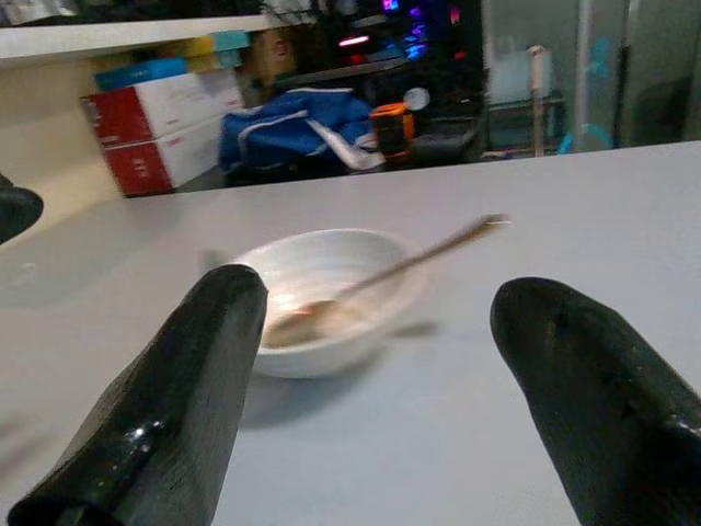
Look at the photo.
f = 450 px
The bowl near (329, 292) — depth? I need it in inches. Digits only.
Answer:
14.0
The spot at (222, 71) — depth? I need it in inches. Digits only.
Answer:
40.1
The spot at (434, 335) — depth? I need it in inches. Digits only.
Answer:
12.5
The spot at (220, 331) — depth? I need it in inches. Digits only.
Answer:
3.0
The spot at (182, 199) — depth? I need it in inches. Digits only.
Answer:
31.1
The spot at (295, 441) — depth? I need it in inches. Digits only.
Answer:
10.3
